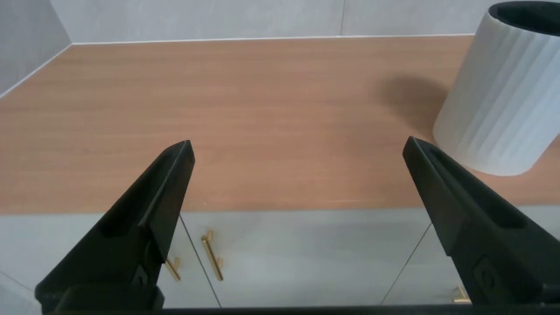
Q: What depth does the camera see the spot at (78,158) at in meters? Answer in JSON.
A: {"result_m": 0.452}
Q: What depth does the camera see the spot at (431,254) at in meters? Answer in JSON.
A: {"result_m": 0.518}
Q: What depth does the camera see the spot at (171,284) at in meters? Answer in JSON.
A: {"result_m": 0.592}
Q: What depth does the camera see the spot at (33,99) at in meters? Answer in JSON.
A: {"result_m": 0.585}
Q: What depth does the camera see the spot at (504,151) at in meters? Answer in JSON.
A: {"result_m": 0.371}
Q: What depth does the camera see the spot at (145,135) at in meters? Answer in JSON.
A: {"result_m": 0.489}
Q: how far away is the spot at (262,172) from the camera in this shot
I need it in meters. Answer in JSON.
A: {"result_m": 0.422}
